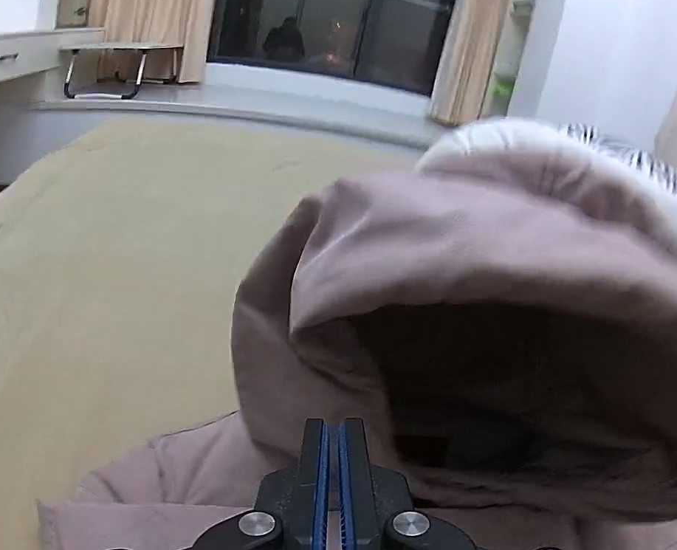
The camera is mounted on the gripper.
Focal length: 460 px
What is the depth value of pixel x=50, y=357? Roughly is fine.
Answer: Pixel x=50, y=357 has a depth from the camera of 0.4 meters.
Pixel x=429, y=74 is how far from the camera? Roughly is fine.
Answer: Seen from the camera, pixel x=429, y=74 lies at a depth of 2.8 meters.
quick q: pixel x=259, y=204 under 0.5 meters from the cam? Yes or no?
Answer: no
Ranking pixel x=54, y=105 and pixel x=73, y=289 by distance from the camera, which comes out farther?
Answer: Out of pixel x=54, y=105 and pixel x=73, y=289, the one further from the camera is pixel x=54, y=105.
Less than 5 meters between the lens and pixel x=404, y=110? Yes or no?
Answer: yes
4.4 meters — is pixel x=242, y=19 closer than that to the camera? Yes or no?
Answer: yes
